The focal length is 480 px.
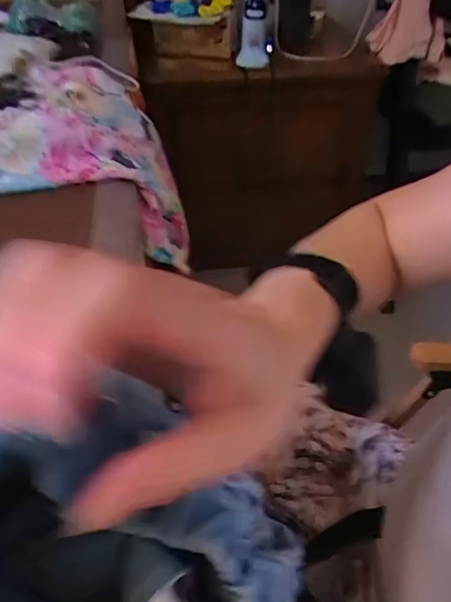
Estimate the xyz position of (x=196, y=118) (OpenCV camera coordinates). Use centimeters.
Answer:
(-6.0, -37.3, 101.8)

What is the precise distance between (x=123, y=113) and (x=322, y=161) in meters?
0.809

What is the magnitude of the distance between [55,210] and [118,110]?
0.162 meters

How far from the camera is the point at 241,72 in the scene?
96.4 centimetres

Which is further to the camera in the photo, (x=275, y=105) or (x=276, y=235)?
(x=276, y=235)

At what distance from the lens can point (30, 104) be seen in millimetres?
639

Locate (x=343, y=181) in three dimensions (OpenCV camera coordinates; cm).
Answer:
(34.1, -34.1, 141.1)

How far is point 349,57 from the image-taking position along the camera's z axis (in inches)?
39.84

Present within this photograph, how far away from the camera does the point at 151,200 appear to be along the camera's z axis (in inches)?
22.53

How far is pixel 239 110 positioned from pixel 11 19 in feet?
1.446

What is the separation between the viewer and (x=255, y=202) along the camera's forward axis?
1.350 m

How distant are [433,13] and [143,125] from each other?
626mm

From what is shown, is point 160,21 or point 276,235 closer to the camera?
point 160,21

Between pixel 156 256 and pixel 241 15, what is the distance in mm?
590

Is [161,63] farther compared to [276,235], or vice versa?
[276,235]

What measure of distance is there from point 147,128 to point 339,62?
560 mm

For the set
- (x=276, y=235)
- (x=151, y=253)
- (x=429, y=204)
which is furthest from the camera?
(x=276, y=235)

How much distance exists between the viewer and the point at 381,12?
3.618 feet

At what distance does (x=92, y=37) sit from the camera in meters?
0.863

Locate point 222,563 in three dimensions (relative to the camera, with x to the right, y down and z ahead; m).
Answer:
(-0.001, 0.091, 0.160)

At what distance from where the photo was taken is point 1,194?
515 millimetres

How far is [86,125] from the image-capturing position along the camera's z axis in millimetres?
565

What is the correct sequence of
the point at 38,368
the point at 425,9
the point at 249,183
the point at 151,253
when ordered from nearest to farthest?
the point at 38,368
the point at 151,253
the point at 425,9
the point at 249,183
